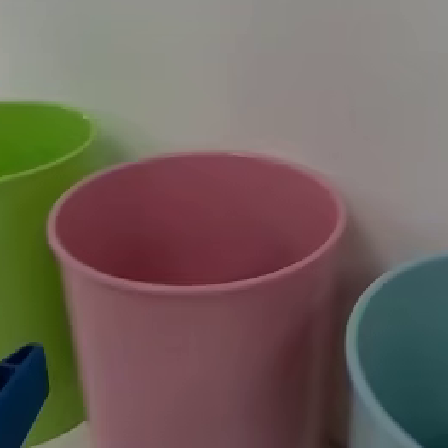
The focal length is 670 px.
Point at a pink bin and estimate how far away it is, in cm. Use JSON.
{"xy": [203, 326], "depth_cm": 31.9}
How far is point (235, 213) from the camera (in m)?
0.460
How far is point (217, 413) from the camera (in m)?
0.348
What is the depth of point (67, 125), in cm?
52.8
